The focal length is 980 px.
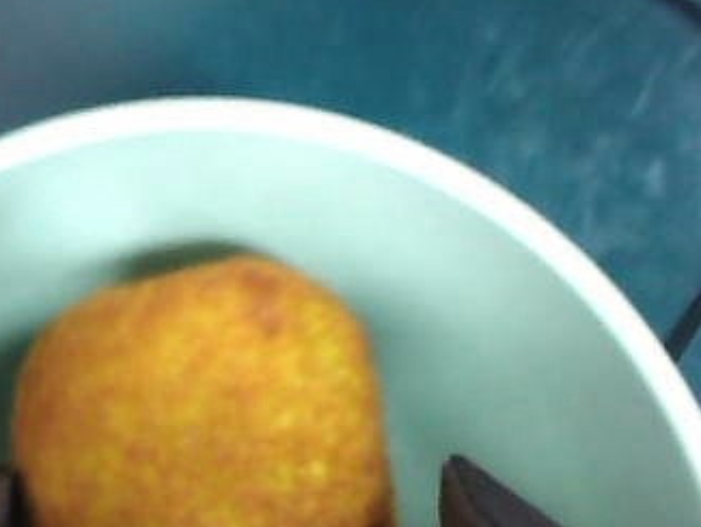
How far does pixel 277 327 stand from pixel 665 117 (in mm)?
108

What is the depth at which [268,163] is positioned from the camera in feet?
0.41

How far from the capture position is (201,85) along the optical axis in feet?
0.59

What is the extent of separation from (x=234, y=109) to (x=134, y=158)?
0.55 inches

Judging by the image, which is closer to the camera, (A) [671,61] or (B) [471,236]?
(B) [471,236]

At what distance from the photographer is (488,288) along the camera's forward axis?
0.13 metres

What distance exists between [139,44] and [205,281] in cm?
7.1

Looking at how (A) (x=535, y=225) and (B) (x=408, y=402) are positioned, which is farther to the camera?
(B) (x=408, y=402)

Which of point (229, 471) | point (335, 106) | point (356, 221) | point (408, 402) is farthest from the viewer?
point (335, 106)

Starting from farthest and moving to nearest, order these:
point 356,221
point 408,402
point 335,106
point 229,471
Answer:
1. point 335,106
2. point 408,402
3. point 356,221
4. point 229,471

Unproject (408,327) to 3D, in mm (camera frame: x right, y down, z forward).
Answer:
(8, 9, 144)

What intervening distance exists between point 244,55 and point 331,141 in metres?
0.07

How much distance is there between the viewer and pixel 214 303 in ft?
0.40

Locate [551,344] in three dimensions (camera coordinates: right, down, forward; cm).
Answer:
(2.5, 1.0, 12.9)

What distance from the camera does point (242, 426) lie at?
11.4cm

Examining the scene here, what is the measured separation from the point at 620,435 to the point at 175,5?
11.1 cm

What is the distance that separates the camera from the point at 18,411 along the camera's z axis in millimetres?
122

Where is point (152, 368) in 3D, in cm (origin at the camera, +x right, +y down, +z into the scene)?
(-2.4, 1.3, 11.5)

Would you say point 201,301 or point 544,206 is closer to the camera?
point 201,301

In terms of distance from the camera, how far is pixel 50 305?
0.463 ft

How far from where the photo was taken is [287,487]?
113mm

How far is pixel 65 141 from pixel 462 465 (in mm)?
61

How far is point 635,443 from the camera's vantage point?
0.408 feet
